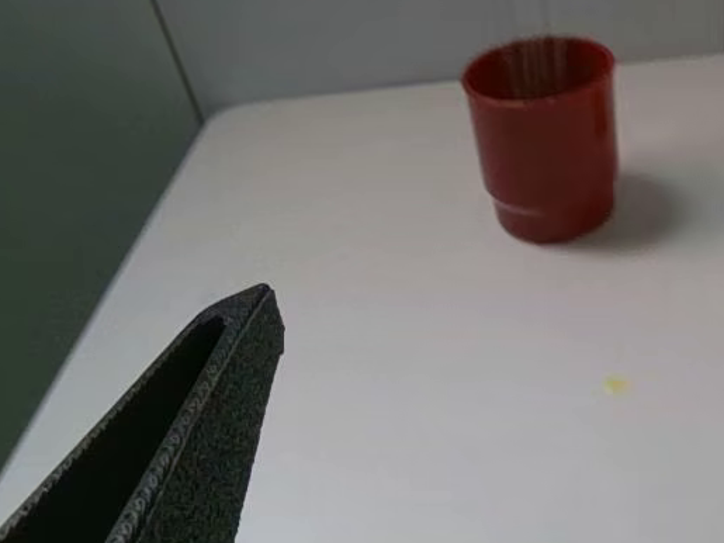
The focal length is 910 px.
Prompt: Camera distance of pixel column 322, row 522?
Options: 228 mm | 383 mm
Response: 383 mm

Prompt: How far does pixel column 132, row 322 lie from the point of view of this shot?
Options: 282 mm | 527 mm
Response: 527 mm

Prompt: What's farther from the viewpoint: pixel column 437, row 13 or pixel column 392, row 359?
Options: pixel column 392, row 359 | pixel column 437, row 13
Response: pixel column 437, row 13

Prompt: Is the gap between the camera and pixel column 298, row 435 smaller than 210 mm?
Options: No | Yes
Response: No

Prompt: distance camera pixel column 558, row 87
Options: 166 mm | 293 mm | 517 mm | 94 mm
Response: 517 mm

